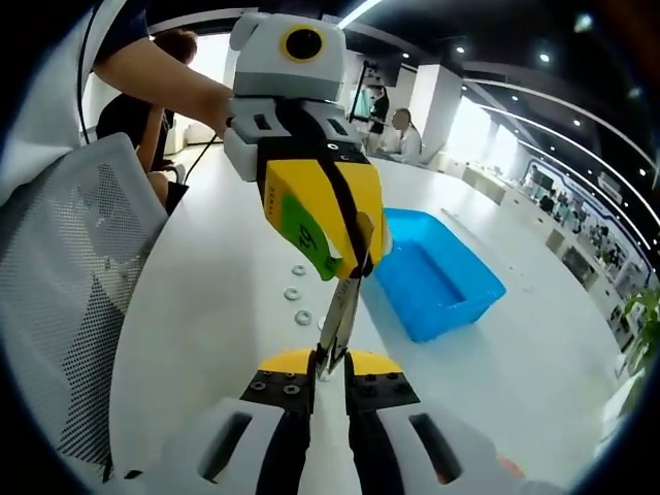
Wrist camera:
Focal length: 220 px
what is distance of the tweezers near (340, 305) to the camera
Answer:
around 8.8 cm
Estimate how far from the lens the surface at (382, 369) is.
Answer:
around 8.4 cm
Is the surface at (359, 248) set back farther from the camera than the surface at (423, 315)? Reply YES or NO.
Answer:
NO
Give an estimate of the distance between the surface at (420, 283) and the surface at (205, 254).
Answer:
around 22.5 cm
In terms of distance to the camera, which is greater: the surface at (184, 122) or the surface at (420, 283)?
Answer:
the surface at (184, 122)
How much distance separates the camera from the surface at (208, 190)?
Answer:
around 35.3 cm
How far from the camera would you say the surface at (205, 254) is?
Answer:
around 22.1 cm
How far would I have to move to get from the surface at (423, 315) to the tweezers near (340, 305) in a straight line?
Answer:
around 11.4 cm
